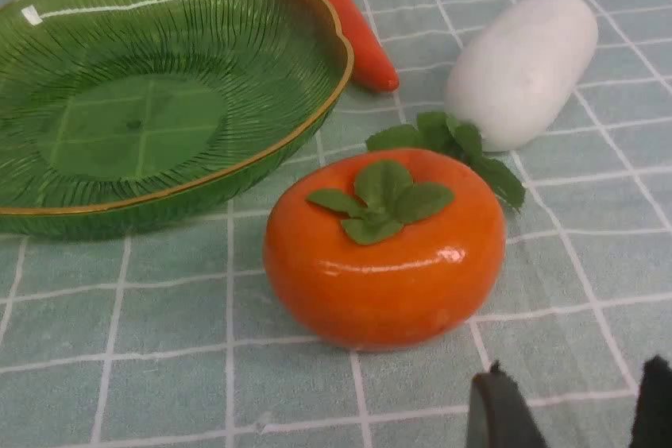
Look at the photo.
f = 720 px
Q: I need the width of the persimmon at [385, 251]. In centimeters, please. Tell me briefly.
A: 8.5cm or so.
Q: the depth at the persimmon at [385, 251] (centimeters)? Tell me briefly.
A: Roughly 23.7cm from the viewpoint.
